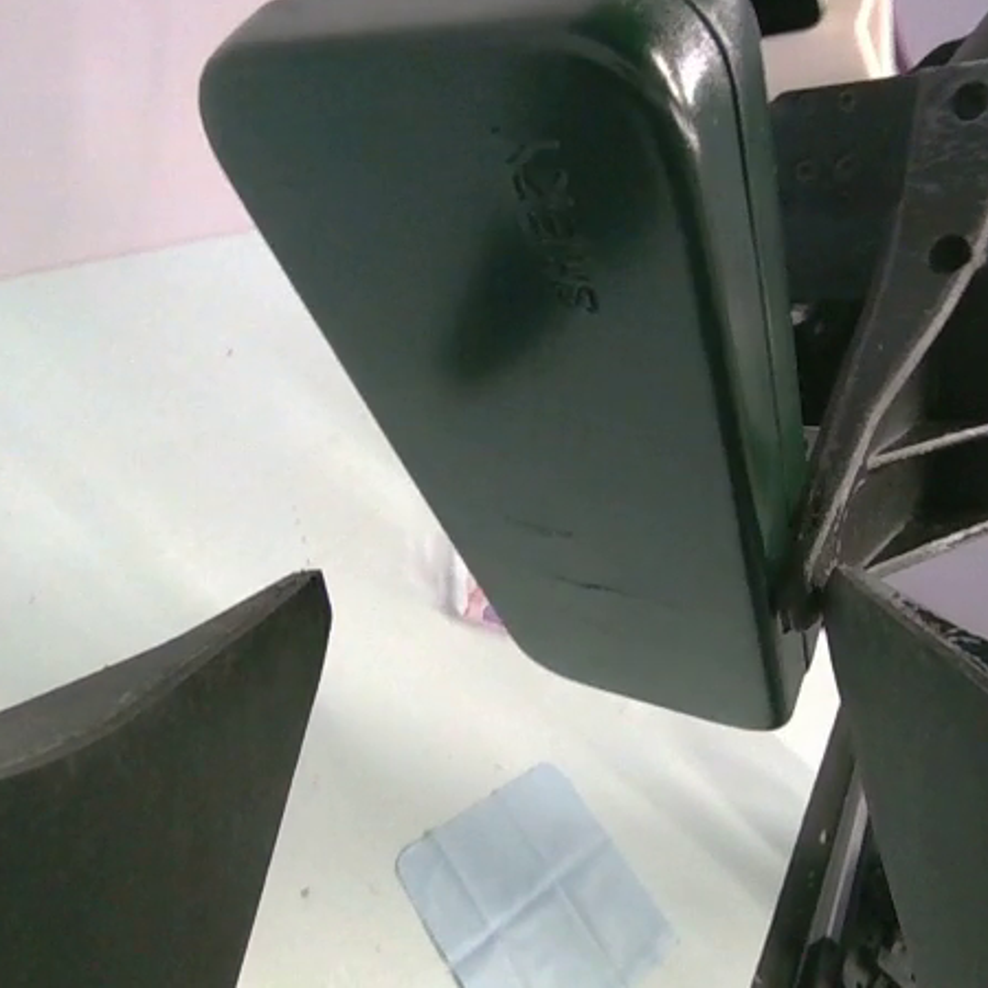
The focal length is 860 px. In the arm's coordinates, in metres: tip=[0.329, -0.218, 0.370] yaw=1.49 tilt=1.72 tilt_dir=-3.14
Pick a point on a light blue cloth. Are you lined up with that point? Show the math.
Light blue cloth: pixel (525, 899)
Spot straight below the gripper: (569, 569)
Gap right in the picture ≈ 0.168 m (as if seen from straight overhead; perspective puts the point's pixel left of the landing spot)
Gap up in the picture ≈ 0.114 m (as if seen from straight overhead; perspective puts the point's pixel below the landing spot)
Picture right, in the arm's axes = (cos(yaw), sin(yaw)) = (cos(1.49), sin(1.49)) = (0.081, 0.997)
Picture up, in the arm's axes = (-sin(yaw), cos(yaw)) = (-0.997, 0.081)
Move = gap right · picture right + gap up · picture up = 0.168 · (0.081, 0.997) + 0.114 · (-0.997, 0.081) = (-0.100, 0.177) m
Goal = tip + move = (0.329, -0.218) + (-0.100, 0.177) = (0.229, -0.041) m
Distance to move = √((-0.100)² + 0.177²) = 0.203 m
Lined up (within 0.02 m)? 0.203 ≥ 0.02, so no
